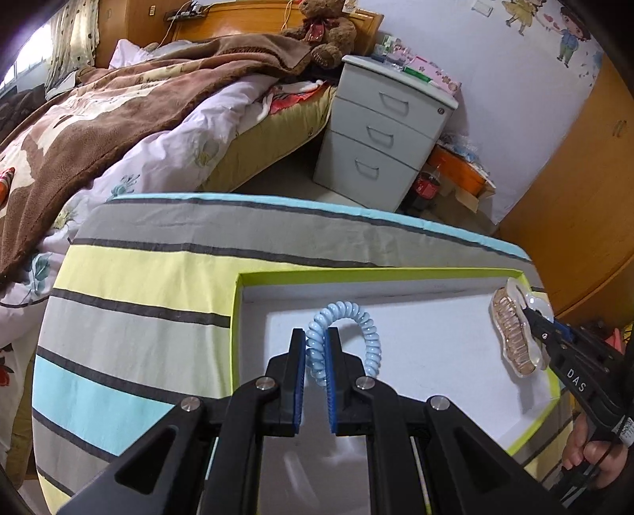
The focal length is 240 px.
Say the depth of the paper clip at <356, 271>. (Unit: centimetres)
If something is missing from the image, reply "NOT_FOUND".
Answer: NOT_FOUND
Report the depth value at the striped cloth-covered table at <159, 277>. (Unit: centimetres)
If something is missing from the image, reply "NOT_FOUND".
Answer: around 14.5 cm
